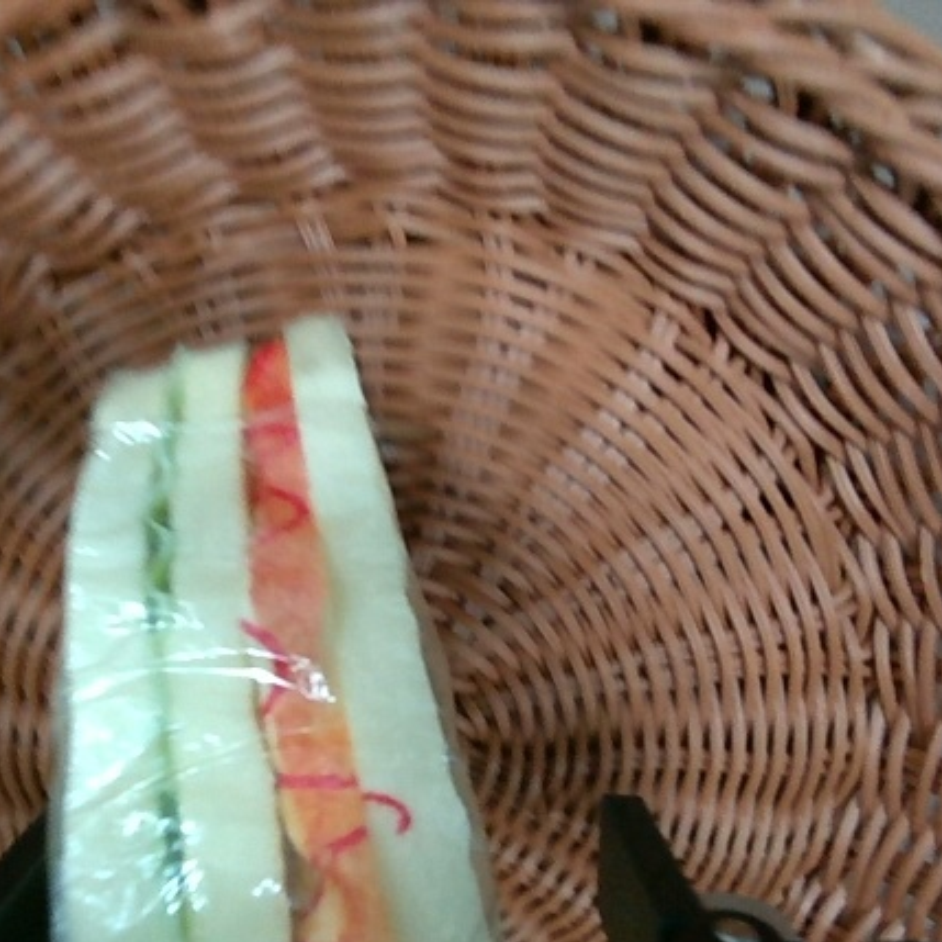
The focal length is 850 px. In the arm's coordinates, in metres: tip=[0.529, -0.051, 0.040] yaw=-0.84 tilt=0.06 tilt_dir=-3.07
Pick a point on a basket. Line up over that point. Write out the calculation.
Basket: at (767, 442)
Spot straight below the gripper: (357, 811)
Offset right in the picture ≈ 0.082 m
Offset up in the picture ≈ 0.068 m
Picture right, in the arm's axes = (cos(yaw), sin(yaw)) = (cos(-0.84), sin(-0.84)) = (0.667, -0.745)
Picture up, in the arm's axes = (-sin(yaw), cos(yaw)) = (0.745, 0.667)
Move = offset right · picture right + offset up · picture up = 0.082 · (0.667, -0.745) + 0.068 · (0.745, 0.667) = (0.105, -0.016) m
Target = tip + move = (0.529, -0.051) + (0.105, -0.016) = (0.634, -0.067) m
Length of the move = √(0.105² + (-0.016)²) = 0.106 m
Already lined up (within 0.02 m)? 0.106 ≥ 0.02, so no
